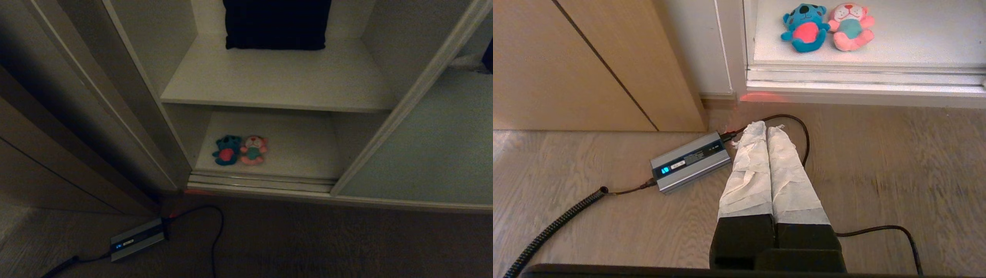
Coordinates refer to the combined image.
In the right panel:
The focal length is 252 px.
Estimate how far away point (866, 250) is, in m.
0.660
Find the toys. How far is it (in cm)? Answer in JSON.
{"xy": [806, 28], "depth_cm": 79.5}
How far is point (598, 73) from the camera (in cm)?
56.4
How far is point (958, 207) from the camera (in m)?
0.689
